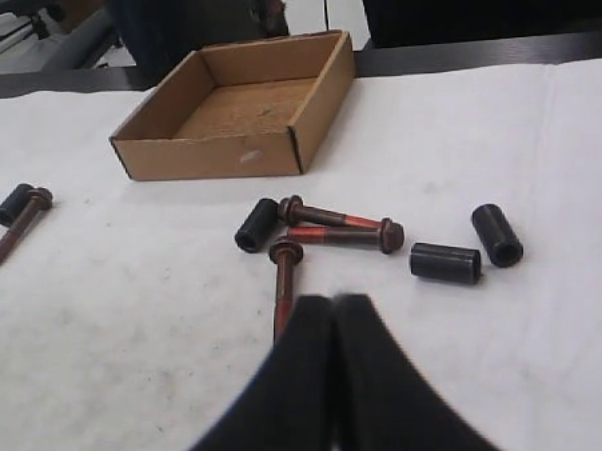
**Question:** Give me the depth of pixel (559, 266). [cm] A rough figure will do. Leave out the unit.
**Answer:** 33

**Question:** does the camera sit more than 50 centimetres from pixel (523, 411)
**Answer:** no

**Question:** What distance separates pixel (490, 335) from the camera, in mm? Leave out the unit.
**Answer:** 310

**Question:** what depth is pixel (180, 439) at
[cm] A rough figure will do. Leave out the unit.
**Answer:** 32

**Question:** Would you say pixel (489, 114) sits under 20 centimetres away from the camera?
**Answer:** no

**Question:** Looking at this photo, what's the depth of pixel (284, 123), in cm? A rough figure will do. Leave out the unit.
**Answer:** 52

